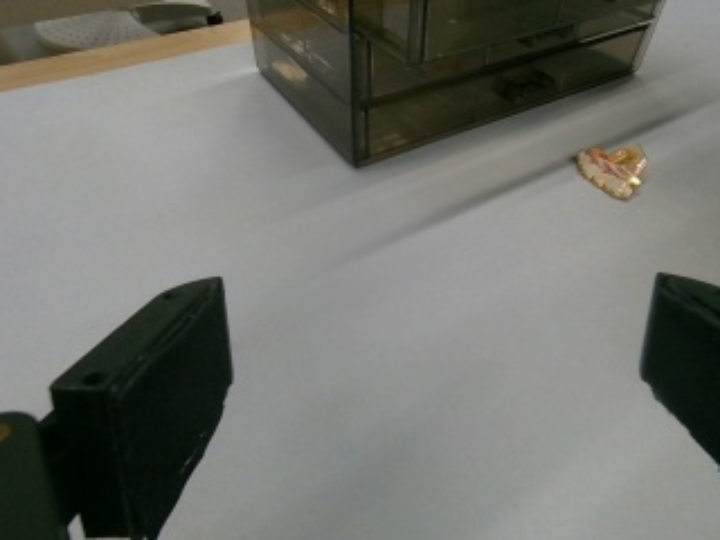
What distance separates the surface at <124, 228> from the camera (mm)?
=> From the viewpoint of this photo, the surface at <124, 228> is 231 millimeters away.
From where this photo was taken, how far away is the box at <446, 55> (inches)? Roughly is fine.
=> Relative to the camera, the box at <446, 55> sits at a depth of 9 inches.
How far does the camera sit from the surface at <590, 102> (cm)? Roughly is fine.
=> The camera is separated from the surface at <590, 102> by 31 centimeters.
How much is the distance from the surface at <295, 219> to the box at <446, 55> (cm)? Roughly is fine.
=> The direct distance between the surface at <295, 219> and the box at <446, 55> works out to 11 centimeters.
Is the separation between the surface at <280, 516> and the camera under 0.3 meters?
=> Yes.
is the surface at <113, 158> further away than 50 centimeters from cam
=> No.
